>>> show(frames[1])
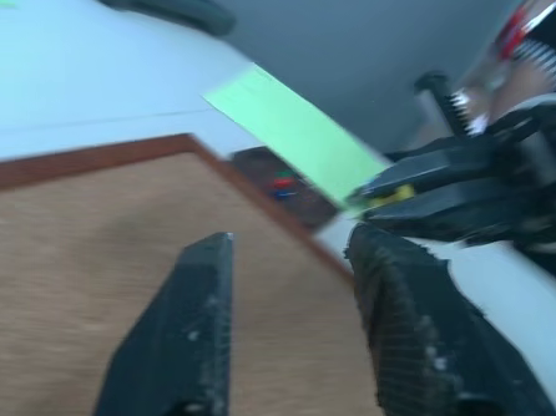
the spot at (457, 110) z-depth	27.6 cm
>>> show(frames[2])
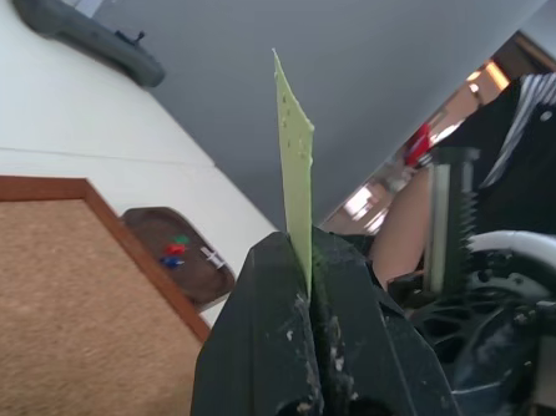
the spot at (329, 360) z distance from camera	6.2 cm
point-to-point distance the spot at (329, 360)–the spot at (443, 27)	88.5 cm
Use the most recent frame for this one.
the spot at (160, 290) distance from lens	28.9 cm
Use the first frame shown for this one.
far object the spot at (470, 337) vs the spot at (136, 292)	the spot at (136, 292)
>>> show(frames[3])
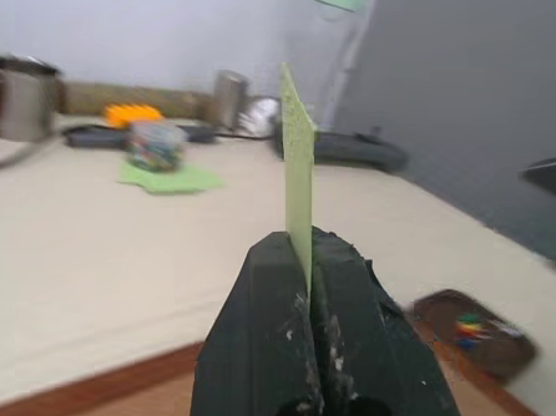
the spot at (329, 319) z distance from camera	6.6 cm
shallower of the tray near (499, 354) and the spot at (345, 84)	the tray near (499, 354)
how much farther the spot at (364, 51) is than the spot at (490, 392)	69.3 cm
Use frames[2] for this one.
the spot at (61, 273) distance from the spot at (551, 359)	20.8 cm
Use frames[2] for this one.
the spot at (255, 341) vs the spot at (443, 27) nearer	the spot at (255, 341)
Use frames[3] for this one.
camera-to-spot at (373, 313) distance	6.8 cm
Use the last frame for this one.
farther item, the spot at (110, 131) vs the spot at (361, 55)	the spot at (361, 55)
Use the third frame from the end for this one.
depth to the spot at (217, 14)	75.8 cm
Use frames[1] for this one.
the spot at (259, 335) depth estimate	23.1 cm
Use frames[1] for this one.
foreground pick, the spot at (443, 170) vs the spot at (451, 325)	the spot at (451, 325)
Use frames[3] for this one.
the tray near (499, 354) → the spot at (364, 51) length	78.2 cm
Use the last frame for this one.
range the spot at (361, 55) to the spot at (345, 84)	7.0 cm
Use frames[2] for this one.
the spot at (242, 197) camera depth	71.1 cm
